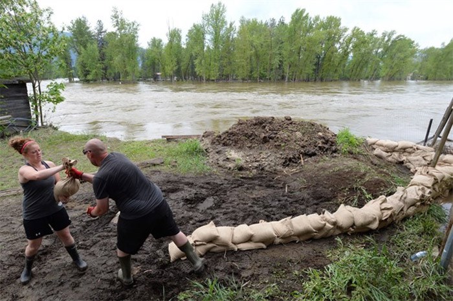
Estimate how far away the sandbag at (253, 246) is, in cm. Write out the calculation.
Edge pixels: (236, 247), (264, 244)
Real span ≈ 32.3 cm
Apparent span = √((264 − 236)² + (247 − 244)²) = 28 px
Focal length ≈ 250 px
Depth = focal length × real span ÷ apparent span = 250 × 32.3 ÷ 28 = 288.4 cm
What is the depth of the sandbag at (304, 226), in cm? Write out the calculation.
Edge pixels: (294, 234), (314, 229)
Real span ≈ 24.2 cm
Apparent span = √((314 − 294)² + (234 − 229)²) = 21 px
Depth = focal length × real span ÷ apparent span = 250 × 24.2 ÷ 21 = 288.1 cm
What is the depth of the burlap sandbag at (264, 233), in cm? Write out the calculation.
Edge pixels: (251, 236), (277, 236)
Real span ≈ 29.3 cm
Apparent span = 277 − 251 = 26 px
Depth = focal length × real span ÷ apparent span = 250 × 29.3 ÷ 26 = 281.7 cm
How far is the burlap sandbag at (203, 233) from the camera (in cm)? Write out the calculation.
Edge pixels: (193, 240), (216, 228)
Real span ≈ 30.0 cm
Apparent span = √((216 − 193)² + (240 − 228)²) = 26 px
Depth = focal length × real span ÷ apparent span = 250 × 30.0 ÷ 26 = 288.5 cm
